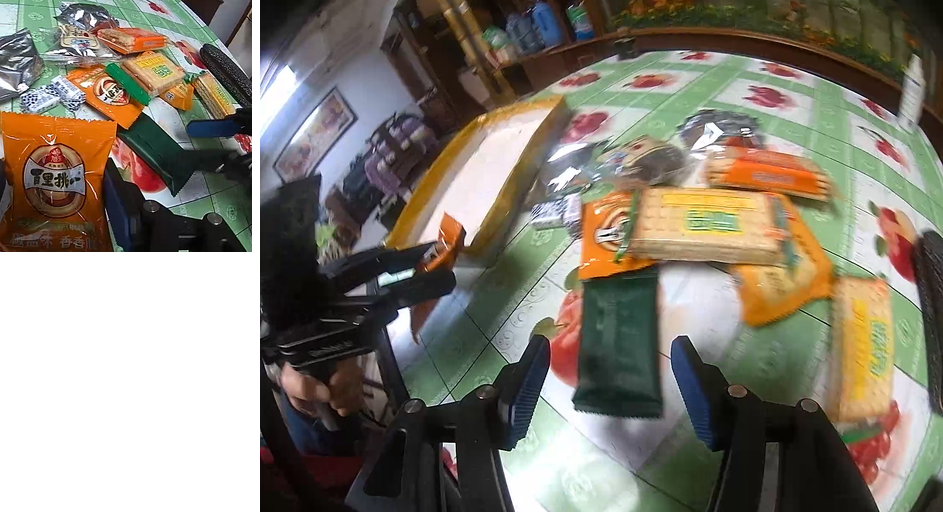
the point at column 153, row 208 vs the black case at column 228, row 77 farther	the black case at column 228, row 77
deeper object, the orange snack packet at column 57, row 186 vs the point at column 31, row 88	the point at column 31, row 88
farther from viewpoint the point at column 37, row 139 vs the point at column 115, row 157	the point at column 115, row 157
